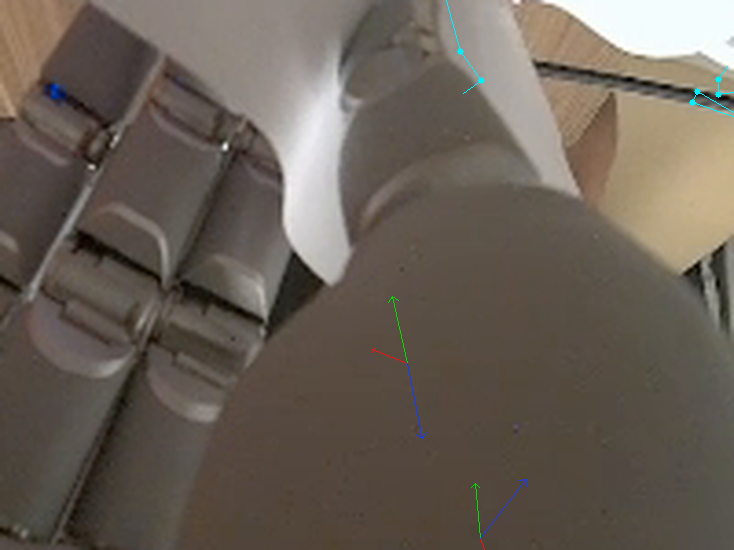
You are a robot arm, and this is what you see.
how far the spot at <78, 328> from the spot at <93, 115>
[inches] 1.2
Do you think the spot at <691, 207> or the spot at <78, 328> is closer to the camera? spot at <78, 328>
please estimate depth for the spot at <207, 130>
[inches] 4.7
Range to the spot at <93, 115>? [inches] 4.5
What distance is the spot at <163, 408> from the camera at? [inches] 4.1
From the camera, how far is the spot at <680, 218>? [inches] 77.4
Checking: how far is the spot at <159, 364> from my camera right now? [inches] 4.2
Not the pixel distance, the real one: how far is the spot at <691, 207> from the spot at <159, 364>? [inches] 76.8
